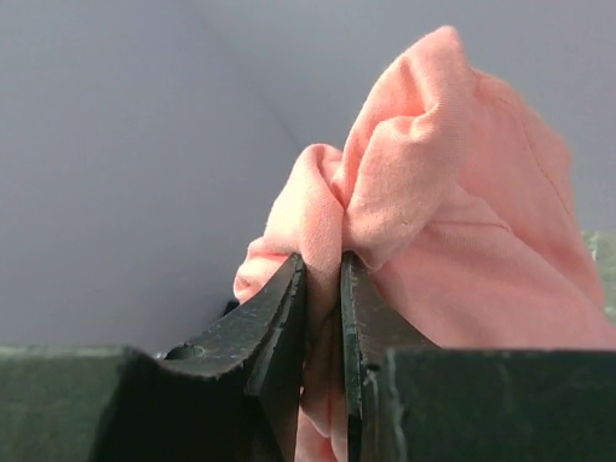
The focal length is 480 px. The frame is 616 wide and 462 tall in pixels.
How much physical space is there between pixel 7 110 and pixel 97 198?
172mm

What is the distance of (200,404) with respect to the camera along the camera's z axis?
50 millimetres

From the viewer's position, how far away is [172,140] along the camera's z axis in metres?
0.833

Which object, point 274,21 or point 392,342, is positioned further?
point 274,21

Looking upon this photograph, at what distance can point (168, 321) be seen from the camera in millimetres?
891

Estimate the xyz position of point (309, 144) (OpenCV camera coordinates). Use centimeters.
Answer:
(0.3, -18.4, 100.4)

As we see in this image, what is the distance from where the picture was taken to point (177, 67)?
81.6cm

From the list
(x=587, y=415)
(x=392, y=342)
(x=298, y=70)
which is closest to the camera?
(x=587, y=415)

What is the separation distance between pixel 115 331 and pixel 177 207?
0.232 meters

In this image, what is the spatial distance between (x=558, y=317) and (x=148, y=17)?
79.5 cm

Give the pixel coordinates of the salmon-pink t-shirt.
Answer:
(453, 196)

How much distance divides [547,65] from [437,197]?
1.624 ft

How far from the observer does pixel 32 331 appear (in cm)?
73.6

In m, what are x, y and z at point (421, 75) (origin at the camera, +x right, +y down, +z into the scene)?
(0.033, -0.045, 0.133)

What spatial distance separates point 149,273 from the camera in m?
0.848

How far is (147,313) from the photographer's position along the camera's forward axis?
2.813 feet

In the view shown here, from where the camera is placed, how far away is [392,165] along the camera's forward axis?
5.00 inches
